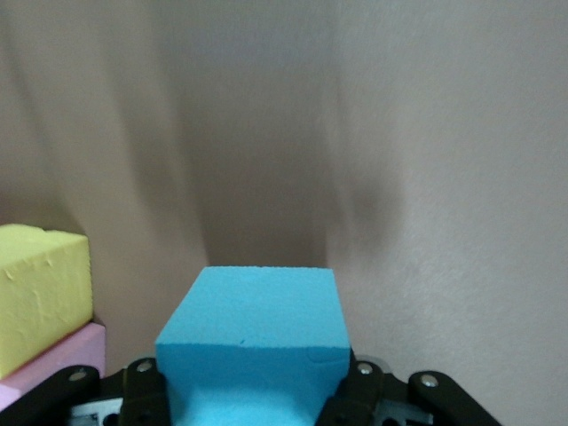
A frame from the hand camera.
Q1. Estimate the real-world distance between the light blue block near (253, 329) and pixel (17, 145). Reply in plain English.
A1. In the real scene, the light blue block near (253, 329) and pixel (17, 145) are separated by 204 millimetres, point to point.

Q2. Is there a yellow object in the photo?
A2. Yes, there is a yellow block on the left.

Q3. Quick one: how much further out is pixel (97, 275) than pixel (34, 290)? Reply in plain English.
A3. The depth of pixel (97, 275) exceeds that of pixel (34, 290) by 39 millimetres.

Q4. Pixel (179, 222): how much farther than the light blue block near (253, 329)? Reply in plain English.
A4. With the light blue block near (253, 329) set to zero depth, pixel (179, 222) sits at 93 millimetres.

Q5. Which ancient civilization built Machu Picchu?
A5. Machu Picchu was built by the Inca.

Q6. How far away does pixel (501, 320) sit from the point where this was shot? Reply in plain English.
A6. The distance from the camera to pixel (501, 320) is 177 millimetres.

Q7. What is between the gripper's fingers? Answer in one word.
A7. Block

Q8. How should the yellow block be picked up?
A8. Grip it gently by its sides and lift it straight up so the block beneath it isn't disturbed.

